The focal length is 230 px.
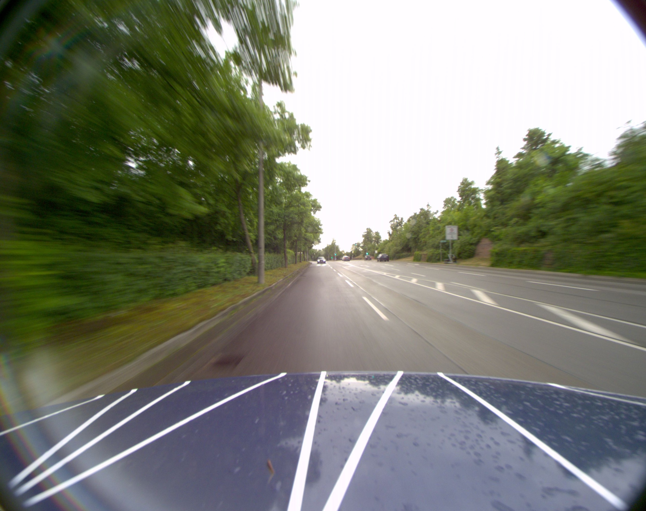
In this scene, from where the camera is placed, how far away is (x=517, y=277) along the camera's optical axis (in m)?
13.4

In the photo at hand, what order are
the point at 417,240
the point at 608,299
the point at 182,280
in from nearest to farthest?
the point at 182,280 → the point at 608,299 → the point at 417,240

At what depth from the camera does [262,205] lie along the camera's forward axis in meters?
12.3

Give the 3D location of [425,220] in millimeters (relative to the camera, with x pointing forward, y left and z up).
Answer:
(41225, -18430, 6850)

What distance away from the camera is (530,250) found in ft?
50.6

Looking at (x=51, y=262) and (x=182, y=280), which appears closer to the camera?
(x=51, y=262)

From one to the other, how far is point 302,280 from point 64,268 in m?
12.5

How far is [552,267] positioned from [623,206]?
415cm

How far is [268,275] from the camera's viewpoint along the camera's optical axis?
1449 cm

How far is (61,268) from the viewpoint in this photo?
136 inches

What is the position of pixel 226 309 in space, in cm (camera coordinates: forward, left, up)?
(600, 258, -135)

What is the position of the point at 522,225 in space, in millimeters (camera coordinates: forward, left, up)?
(17660, -15448, 2509)

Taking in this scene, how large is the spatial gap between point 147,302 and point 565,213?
2290 centimetres

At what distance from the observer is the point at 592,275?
11.1 m

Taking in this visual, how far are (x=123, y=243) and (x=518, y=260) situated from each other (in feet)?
75.2

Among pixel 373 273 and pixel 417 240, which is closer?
pixel 373 273

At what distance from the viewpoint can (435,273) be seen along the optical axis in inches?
697

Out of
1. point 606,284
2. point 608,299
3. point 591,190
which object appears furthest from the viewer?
point 591,190

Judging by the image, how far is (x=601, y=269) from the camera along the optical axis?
11049 millimetres

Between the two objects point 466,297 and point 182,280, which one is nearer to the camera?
point 182,280

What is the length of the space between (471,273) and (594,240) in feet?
20.1

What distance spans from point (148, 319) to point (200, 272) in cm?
240

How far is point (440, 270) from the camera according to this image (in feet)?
65.4
